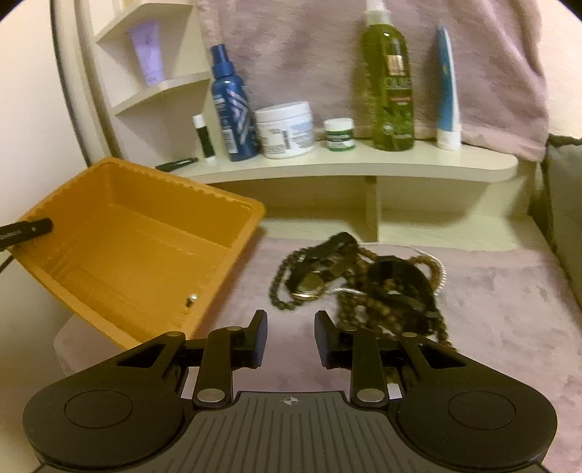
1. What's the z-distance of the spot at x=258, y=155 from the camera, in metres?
0.32 metres.
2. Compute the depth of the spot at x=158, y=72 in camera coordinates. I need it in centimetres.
27 centimetres.
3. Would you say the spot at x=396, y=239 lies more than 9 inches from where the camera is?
Yep.
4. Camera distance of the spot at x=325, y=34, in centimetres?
23 centimetres.
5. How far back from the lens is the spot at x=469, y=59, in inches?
7 inches.
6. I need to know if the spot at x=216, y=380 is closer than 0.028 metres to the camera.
Nope.
